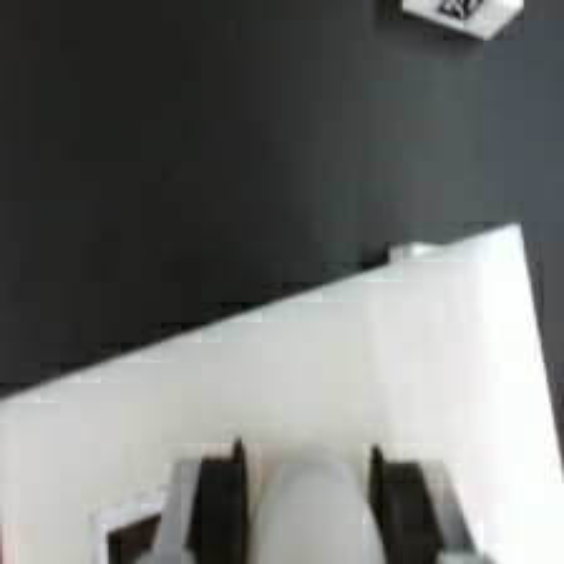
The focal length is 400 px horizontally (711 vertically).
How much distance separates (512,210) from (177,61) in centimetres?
21.0

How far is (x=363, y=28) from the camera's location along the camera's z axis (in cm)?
23.8

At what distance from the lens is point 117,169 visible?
0.21 m

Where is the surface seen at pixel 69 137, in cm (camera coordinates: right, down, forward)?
(-11.4, -4.2, 21.0)

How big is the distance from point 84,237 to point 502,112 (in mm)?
251

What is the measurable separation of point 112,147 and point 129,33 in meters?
0.04

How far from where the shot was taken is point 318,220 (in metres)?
0.23

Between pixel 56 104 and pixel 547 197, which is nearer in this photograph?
pixel 56 104

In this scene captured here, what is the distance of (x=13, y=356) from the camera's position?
204 mm

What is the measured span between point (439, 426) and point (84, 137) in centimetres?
18.9

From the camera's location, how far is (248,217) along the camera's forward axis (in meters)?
0.23

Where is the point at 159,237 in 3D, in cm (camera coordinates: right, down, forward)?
(-6.9, -1.2, 21.7)

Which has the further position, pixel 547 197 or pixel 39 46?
pixel 547 197

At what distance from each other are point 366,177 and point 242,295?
0.08 metres

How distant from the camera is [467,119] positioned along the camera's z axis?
24.8 centimetres

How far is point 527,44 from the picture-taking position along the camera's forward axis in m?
0.26

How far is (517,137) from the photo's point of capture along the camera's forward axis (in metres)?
0.25

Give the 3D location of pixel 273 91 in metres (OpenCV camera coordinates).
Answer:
(-0.007, -0.060, 0.228)

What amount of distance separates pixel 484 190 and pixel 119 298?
0.720 feet

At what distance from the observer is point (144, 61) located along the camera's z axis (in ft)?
0.71
